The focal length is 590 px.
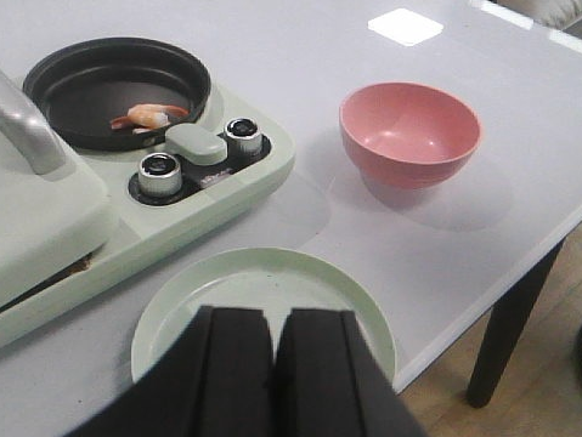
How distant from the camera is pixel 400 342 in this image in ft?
1.502

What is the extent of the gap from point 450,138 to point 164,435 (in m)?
0.557

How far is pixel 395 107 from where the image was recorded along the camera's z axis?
0.623 metres

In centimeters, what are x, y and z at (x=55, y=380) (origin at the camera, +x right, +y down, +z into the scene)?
(-16.4, 11.3, 41.3)

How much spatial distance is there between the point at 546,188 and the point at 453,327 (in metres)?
0.214

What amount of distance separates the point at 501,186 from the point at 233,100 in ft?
0.914

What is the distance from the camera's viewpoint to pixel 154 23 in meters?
0.798

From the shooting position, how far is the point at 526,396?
4.402ft

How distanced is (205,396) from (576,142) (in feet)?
2.201

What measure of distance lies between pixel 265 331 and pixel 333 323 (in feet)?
0.041

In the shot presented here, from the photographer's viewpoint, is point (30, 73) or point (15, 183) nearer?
point (15, 183)

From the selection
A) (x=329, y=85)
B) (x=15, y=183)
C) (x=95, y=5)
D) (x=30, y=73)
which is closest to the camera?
(x=15, y=183)

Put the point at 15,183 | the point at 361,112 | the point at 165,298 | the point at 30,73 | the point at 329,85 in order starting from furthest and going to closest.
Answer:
1. the point at 329,85
2. the point at 361,112
3. the point at 30,73
4. the point at 165,298
5. the point at 15,183

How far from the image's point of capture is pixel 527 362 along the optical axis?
140.8 centimetres

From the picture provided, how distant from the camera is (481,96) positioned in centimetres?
72.0

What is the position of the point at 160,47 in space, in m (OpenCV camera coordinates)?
(-0.131, -0.172, 0.598)

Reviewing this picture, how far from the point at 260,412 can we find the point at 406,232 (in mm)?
474

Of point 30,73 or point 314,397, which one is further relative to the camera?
point 30,73

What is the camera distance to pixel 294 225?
54.1cm

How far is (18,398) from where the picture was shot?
0.402 meters

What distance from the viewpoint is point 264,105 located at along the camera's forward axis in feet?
2.220

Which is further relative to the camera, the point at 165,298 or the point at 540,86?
the point at 540,86

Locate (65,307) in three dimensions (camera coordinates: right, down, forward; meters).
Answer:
(-0.159, 0.063, 0.419)
